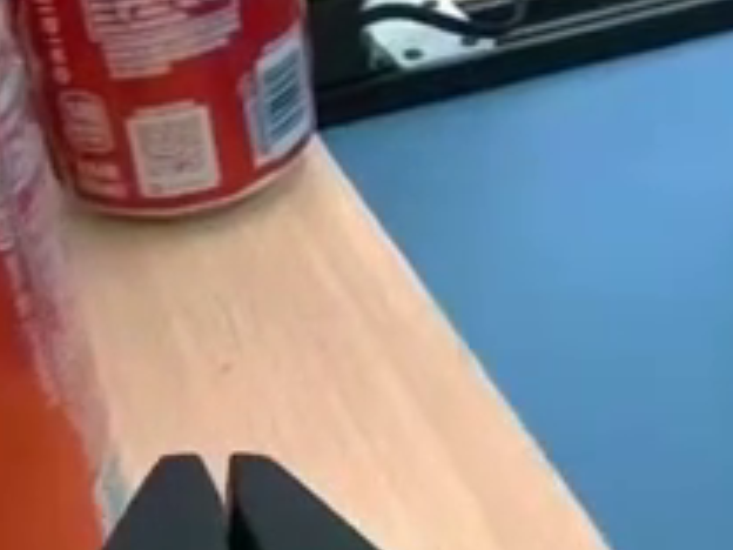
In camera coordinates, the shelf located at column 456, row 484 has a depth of 19.2 centimetres.
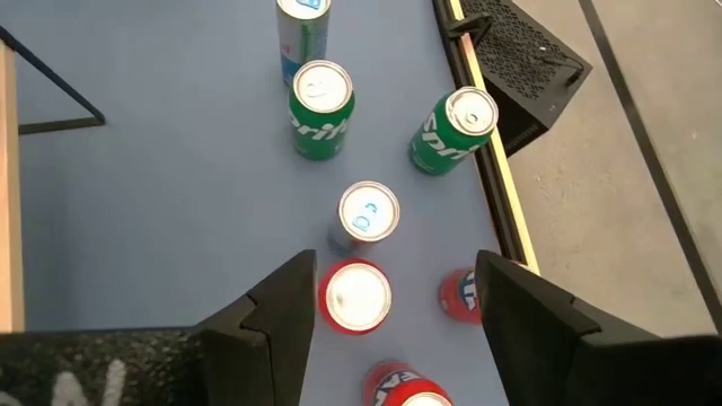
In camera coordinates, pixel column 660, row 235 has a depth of 148.7 centimetres.
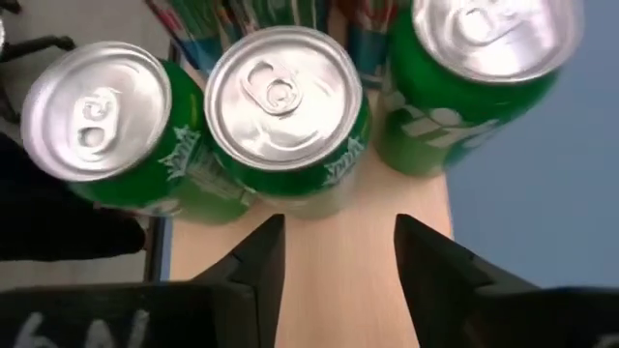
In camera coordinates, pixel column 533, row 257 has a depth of 27.7 centimetres.
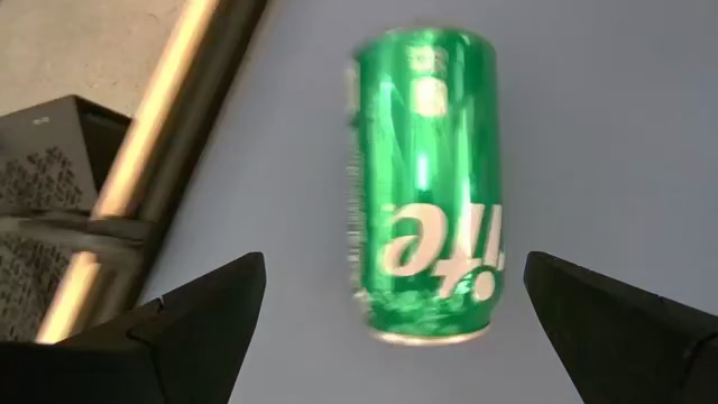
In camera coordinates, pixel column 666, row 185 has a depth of 20.4 centimetres.
